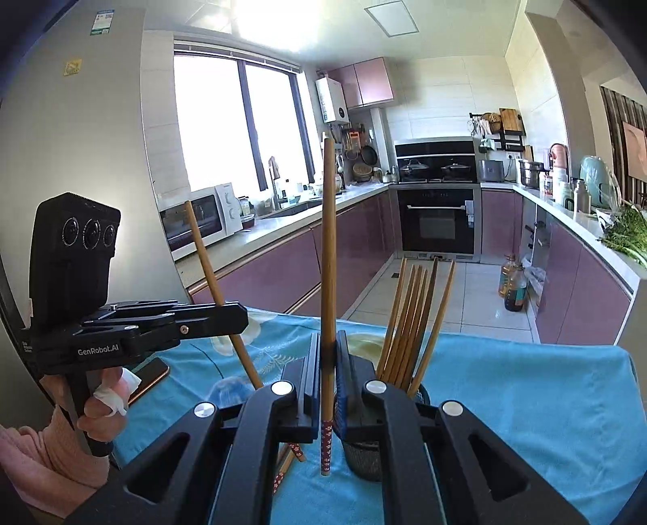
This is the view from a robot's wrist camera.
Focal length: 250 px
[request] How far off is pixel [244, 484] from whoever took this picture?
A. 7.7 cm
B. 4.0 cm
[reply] B.
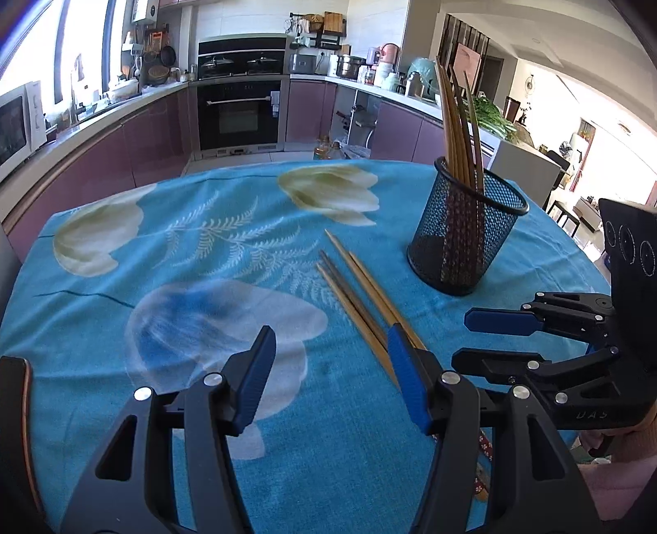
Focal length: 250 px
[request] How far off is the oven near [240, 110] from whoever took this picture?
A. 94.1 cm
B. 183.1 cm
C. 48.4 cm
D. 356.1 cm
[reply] B.
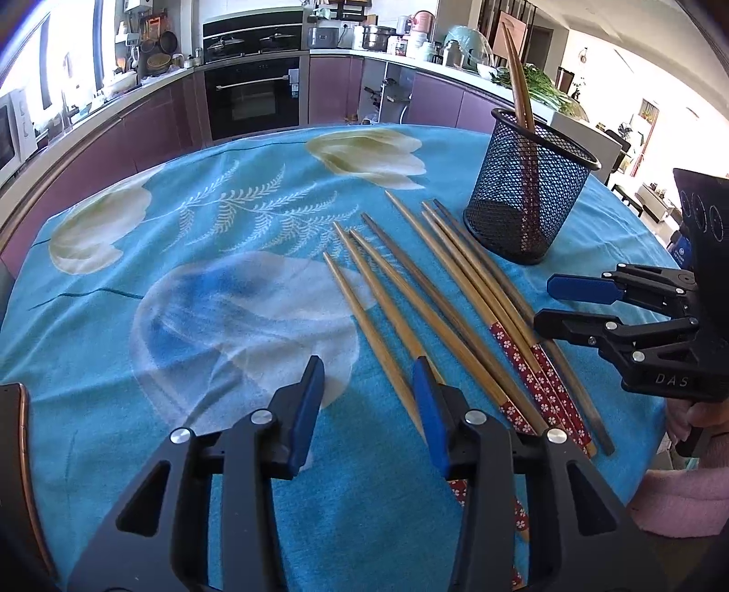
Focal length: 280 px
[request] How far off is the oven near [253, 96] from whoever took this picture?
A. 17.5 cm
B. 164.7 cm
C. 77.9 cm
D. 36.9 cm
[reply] B.
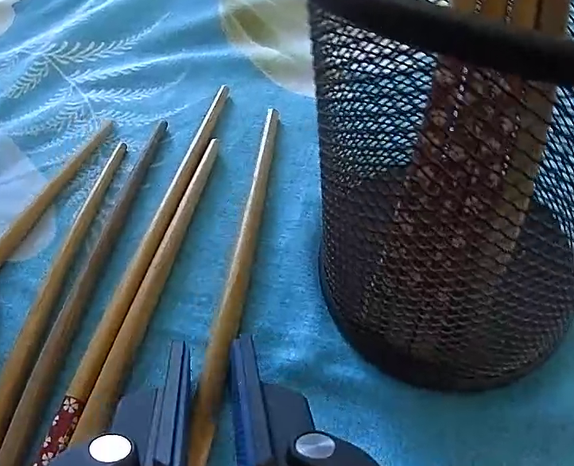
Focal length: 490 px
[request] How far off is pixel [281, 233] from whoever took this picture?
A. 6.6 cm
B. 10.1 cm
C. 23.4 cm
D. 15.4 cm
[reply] D.
